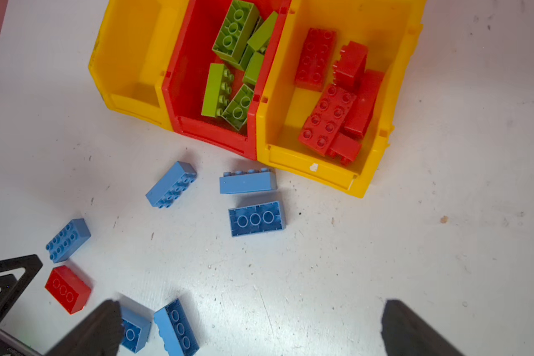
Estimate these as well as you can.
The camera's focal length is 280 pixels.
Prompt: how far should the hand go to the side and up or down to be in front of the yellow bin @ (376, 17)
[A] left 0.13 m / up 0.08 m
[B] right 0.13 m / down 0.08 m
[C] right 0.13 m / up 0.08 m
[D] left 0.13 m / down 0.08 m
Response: [C]

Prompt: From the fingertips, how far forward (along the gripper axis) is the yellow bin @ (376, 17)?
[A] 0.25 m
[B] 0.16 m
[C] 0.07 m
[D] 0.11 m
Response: [A]

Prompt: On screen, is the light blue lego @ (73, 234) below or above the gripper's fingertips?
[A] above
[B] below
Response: [A]

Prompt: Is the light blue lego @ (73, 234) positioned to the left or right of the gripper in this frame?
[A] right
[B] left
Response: [B]

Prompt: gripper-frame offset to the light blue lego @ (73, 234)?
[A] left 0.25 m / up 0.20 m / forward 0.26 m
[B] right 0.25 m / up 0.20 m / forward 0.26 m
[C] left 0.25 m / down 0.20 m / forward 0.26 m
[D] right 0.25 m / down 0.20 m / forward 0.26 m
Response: [C]

